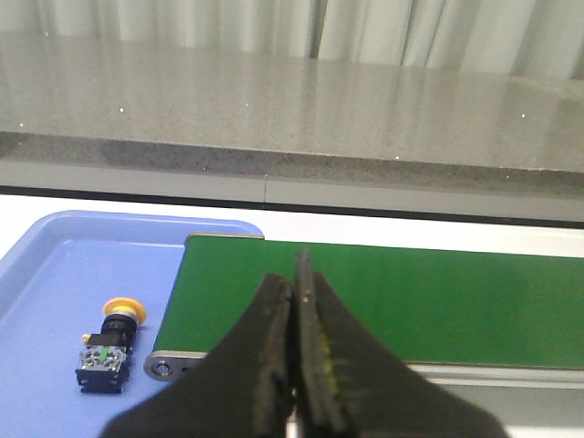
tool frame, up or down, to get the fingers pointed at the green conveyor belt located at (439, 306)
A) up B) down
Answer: B)
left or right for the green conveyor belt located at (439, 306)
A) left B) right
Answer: B)
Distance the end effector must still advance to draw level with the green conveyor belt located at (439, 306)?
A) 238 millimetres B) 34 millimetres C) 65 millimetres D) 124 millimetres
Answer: A)
